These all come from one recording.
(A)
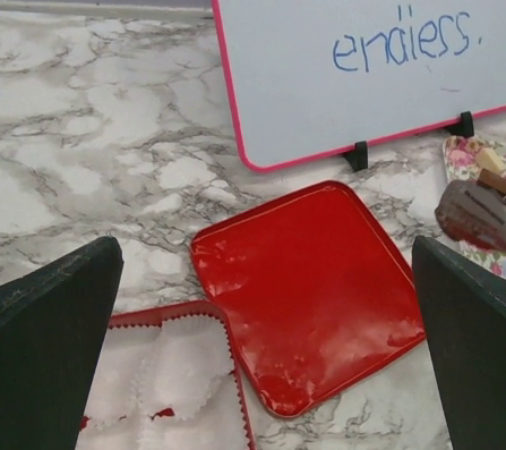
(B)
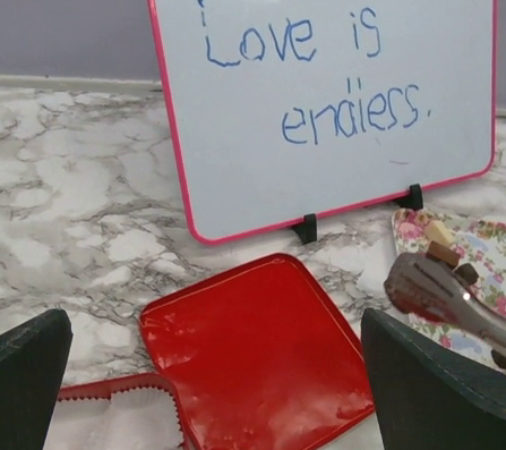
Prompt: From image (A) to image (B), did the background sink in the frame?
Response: Yes

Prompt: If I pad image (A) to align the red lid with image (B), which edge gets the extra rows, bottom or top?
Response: Top

